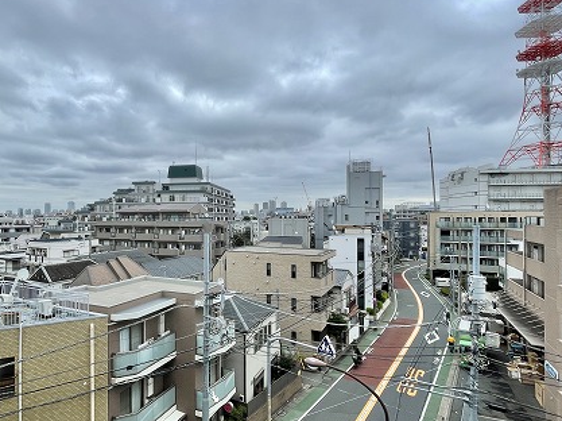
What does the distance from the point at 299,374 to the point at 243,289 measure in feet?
30.6

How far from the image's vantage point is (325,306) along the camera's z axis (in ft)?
102

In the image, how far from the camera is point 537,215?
2222 inches

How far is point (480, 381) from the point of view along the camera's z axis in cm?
2825

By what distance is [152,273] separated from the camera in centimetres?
3373

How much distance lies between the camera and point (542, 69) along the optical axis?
60.2m

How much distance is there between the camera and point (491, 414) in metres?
23.4

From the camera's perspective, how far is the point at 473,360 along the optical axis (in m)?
11.8

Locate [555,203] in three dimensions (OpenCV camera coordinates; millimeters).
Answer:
(12957, -279, 19556)

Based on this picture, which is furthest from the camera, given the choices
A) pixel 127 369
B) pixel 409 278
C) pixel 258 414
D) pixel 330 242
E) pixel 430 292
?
pixel 409 278

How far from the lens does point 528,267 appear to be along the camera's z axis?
82.4 feet

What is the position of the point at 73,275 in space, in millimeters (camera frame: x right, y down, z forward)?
(-15771, 5002, 25608)

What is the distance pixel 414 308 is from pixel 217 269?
26.7m

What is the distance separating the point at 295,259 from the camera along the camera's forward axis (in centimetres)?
3058

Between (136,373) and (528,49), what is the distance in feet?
221

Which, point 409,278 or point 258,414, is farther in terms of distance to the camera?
point 409,278

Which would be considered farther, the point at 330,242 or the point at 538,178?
the point at 538,178

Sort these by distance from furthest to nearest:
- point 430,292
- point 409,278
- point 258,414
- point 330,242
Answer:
point 409,278 → point 430,292 → point 330,242 → point 258,414

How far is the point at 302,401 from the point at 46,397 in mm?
16041

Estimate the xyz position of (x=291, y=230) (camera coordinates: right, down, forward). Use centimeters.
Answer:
(130, 322, 5790)

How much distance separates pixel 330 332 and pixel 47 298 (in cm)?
2411

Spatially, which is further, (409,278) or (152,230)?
(409,278)

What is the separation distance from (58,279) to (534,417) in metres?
30.3
